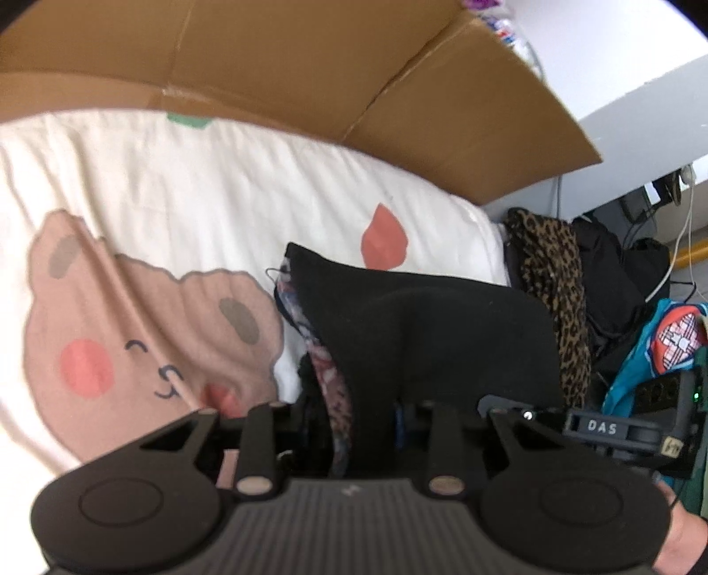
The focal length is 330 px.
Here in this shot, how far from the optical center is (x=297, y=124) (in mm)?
297

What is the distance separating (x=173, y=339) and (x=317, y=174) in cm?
19.1

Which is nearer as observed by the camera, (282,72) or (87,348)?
(87,348)

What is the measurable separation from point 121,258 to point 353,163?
0.232m

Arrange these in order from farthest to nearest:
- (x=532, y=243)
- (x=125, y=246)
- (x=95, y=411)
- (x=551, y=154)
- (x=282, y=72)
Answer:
(x=532, y=243), (x=551, y=154), (x=282, y=72), (x=125, y=246), (x=95, y=411)

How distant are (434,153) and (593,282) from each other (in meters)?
0.438

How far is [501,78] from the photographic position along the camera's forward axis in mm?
208

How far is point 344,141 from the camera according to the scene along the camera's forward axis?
12.70 inches

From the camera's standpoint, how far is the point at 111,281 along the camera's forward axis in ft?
0.543

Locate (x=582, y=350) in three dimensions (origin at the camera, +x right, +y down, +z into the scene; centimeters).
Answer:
(31.2, 5.3, 36.1)

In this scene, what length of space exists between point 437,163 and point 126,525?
405mm

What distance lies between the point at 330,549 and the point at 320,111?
0.344m

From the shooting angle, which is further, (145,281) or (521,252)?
(521,252)

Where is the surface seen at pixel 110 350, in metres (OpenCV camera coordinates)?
(-0.150, 0.024, 0.157)

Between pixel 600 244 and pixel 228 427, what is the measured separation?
28.42 inches

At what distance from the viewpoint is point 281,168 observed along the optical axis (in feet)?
0.853

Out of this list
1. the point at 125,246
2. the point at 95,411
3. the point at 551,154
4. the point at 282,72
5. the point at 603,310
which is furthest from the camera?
the point at 603,310

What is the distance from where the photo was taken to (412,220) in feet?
1.082

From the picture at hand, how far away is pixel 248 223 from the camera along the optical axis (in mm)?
234

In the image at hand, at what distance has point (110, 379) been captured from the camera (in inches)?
6.03

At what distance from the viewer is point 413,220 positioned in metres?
0.332

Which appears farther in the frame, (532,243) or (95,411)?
(532,243)

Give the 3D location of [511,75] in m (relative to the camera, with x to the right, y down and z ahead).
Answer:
(0.136, -0.204, 0.200)
